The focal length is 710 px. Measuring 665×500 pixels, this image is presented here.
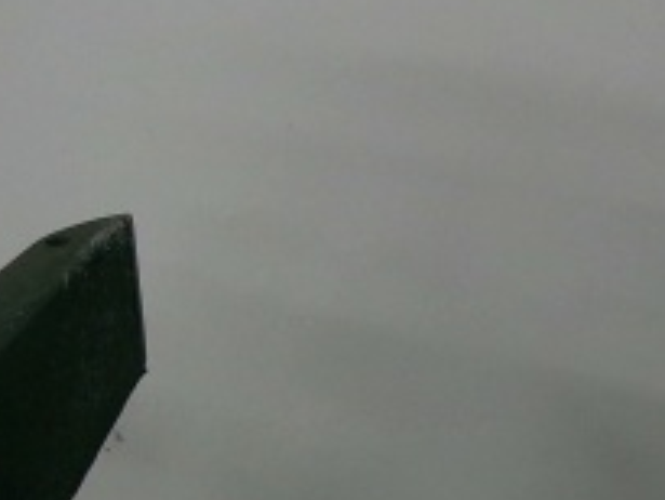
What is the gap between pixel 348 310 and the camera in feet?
0.44

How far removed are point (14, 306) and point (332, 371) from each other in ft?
0.23

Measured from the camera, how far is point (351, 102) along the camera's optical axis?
160 mm

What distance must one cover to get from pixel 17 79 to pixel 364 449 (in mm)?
121

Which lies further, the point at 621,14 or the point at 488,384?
the point at 621,14

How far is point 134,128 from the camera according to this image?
161 millimetres

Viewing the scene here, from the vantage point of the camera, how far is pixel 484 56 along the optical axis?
16.4 cm

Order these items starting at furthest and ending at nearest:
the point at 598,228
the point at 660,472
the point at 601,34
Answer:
the point at 601,34
the point at 598,228
the point at 660,472

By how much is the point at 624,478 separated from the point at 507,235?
4.9cm

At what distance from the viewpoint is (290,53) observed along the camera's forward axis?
0.555 feet

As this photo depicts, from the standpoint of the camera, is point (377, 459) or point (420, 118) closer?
point (377, 459)

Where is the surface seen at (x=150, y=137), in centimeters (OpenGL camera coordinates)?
(-4.0, 2.5, -15.9)

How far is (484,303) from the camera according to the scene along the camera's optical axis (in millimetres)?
133

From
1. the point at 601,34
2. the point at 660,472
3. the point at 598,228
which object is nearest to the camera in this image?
the point at 660,472

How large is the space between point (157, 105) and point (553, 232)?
3.66 inches

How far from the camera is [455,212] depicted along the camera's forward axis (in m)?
0.14

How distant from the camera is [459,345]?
129 mm

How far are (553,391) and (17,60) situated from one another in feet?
0.48

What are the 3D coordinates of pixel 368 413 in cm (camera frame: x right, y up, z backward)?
(0.6, -2.8, -12.4)

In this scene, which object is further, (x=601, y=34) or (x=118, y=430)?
(x=601, y=34)

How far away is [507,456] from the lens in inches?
4.68

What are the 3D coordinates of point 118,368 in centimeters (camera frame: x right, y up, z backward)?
(-2.5, -1.4, -8.7)
